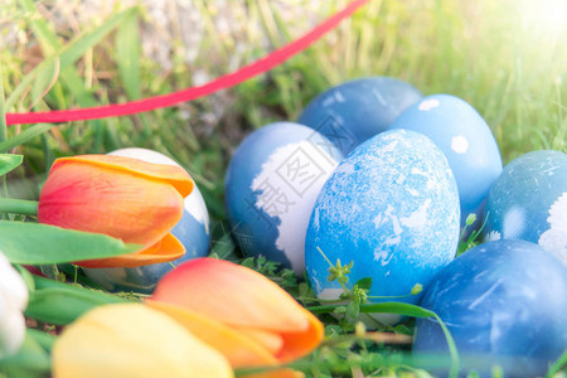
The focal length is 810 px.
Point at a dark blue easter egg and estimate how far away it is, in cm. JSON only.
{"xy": [386, 218], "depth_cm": 26.2}
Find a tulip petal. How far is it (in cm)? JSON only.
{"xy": [231, 295], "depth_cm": 21.1}
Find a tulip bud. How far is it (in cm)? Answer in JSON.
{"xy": [237, 313], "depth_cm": 20.7}
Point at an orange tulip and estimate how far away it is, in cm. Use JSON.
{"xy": [117, 204], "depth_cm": 22.9}
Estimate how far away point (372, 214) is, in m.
0.263
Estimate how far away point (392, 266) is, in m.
0.263
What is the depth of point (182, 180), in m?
0.241
